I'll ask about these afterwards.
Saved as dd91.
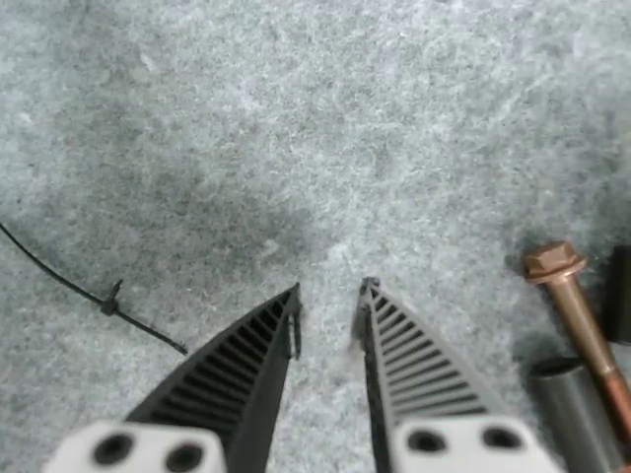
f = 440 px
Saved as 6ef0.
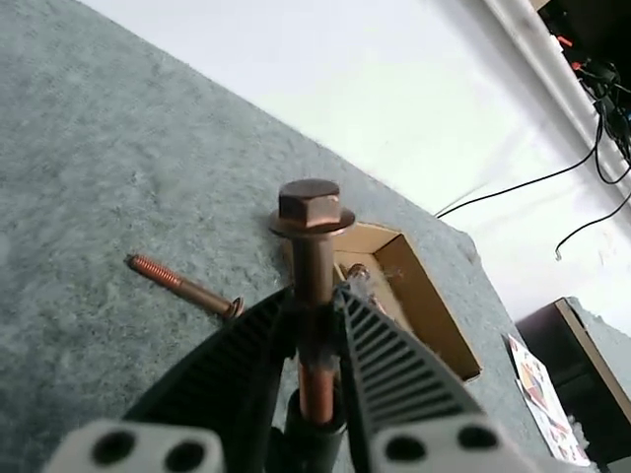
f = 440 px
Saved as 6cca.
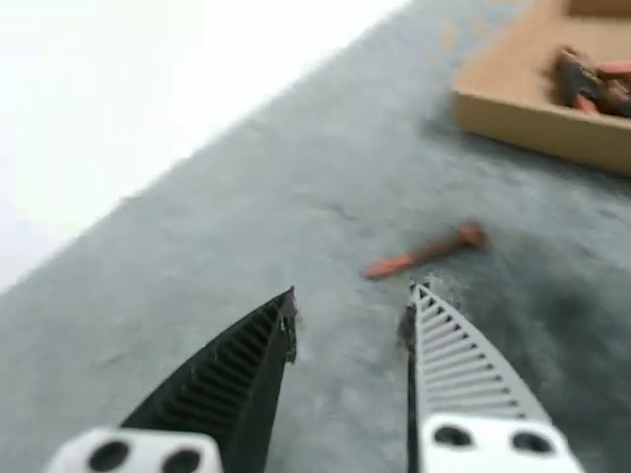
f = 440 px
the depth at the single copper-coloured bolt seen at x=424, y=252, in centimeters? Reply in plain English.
The camera is 27.1cm from the single copper-coloured bolt seen at x=424, y=252.
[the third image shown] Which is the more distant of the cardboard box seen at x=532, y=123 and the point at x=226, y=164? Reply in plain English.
Farther: the point at x=226, y=164
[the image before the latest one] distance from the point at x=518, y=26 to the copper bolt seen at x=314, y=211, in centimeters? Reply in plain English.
I get 49.3cm.
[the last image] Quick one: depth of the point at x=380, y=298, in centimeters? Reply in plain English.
Close to 27.1cm.
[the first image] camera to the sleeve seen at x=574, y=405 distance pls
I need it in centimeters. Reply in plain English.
Looks like 14.2cm.
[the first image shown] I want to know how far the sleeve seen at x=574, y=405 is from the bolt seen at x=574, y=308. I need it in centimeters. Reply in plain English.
~3.1cm
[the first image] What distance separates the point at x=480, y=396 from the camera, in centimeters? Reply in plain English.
Somewhere near 8.4cm.
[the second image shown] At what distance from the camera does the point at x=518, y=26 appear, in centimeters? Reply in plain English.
48.0cm, roughly.
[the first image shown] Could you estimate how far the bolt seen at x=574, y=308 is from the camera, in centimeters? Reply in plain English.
The depth is 15.1cm.
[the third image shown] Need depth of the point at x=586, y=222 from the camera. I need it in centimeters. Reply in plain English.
Its depth is about 25.0cm.
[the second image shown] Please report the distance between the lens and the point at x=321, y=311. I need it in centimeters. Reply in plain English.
I'd say 11.7cm.
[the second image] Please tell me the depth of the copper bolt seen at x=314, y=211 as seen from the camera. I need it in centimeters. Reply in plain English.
I'd say 9.9cm.
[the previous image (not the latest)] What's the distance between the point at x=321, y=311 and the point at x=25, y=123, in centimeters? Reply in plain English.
About 22.9cm.
